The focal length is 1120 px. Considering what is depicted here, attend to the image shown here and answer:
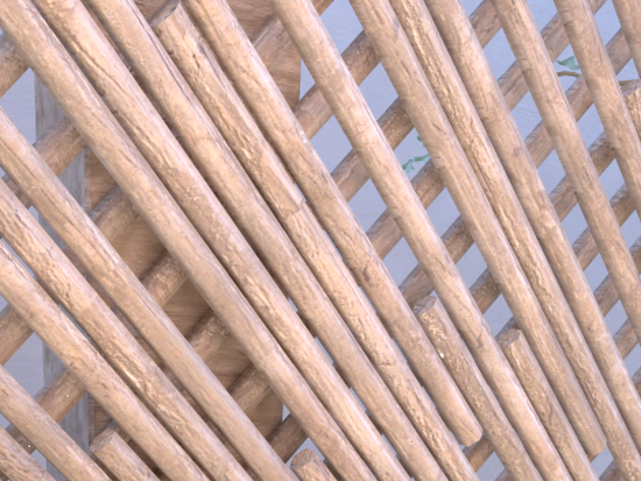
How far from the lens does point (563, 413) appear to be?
1557mm

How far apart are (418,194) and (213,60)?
0.33 m

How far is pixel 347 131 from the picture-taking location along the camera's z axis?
1.35 m

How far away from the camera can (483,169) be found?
1448 mm

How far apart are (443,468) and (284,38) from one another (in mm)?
499

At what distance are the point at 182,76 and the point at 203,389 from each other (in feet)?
0.93

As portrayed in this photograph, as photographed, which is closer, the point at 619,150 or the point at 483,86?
the point at 483,86

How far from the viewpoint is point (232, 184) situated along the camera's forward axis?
1.26 meters

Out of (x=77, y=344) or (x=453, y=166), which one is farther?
(x=453, y=166)

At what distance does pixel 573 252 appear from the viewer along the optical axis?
1542 mm

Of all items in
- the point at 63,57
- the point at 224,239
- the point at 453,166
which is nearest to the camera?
the point at 63,57

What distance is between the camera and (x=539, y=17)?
331cm

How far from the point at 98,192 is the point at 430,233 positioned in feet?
1.22

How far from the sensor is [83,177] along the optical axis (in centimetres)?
127

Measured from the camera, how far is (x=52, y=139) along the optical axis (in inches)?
48.1

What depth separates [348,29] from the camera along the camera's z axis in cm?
306

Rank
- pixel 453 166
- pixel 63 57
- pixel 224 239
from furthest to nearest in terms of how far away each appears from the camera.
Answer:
pixel 453 166
pixel 224 239
pixel 63 57

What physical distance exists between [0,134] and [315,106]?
379 millimetres

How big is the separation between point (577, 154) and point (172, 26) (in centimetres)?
55

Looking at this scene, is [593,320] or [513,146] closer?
[513,146]

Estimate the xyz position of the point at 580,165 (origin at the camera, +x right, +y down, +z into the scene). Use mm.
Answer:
(318, -84, 1533)

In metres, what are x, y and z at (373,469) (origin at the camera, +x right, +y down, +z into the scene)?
(0.06, 0.26, 1.39)

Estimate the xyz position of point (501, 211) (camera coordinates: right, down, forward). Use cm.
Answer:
(21, -3, 147)
